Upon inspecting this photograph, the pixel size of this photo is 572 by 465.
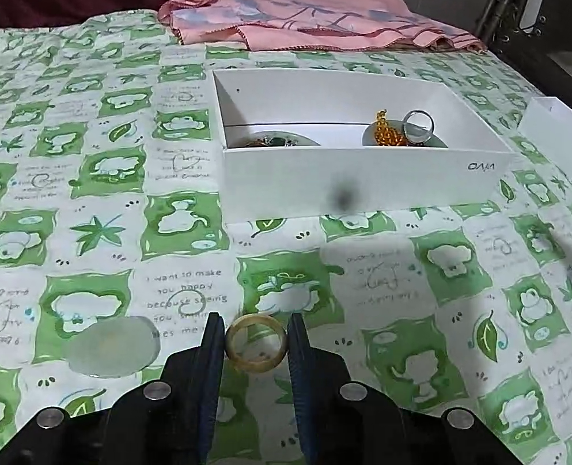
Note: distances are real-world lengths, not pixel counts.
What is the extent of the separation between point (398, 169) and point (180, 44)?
29.7 centimetres

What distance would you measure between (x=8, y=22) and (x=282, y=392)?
0.657 meters

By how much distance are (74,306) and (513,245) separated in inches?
9.93

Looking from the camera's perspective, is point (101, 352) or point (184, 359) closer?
point (184, 359)

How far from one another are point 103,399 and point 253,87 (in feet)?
0.660

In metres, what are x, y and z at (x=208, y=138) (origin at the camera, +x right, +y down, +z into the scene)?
(-0.052, -0.064, 0.229)

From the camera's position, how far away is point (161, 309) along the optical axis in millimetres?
142

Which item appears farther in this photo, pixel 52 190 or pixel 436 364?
pixel 52 190

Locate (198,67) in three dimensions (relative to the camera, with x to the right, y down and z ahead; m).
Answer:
(-0.081, -0.158, 0.306)

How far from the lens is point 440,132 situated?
0.861 feet

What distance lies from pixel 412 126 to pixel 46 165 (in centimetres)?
26.2

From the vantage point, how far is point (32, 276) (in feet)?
0.457

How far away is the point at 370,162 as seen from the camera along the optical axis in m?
0.172

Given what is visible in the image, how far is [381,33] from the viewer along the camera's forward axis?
40.7 centimetres

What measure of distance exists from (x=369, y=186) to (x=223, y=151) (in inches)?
3.19

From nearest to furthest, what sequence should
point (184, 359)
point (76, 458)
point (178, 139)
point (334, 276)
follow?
point (76, 458) < point (184, 359) < point (334, 276) < point (178, 139)

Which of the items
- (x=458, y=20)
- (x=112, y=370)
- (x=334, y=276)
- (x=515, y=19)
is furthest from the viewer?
(x=458, y=20)

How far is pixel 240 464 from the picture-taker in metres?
0.105

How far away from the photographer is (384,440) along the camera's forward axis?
0.063m

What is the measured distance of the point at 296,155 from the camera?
159mm

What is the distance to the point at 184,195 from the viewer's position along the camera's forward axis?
190 mm

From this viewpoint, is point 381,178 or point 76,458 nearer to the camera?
point 76,458

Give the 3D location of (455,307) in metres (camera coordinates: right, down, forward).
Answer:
(0.086, 0.037, 0.162)
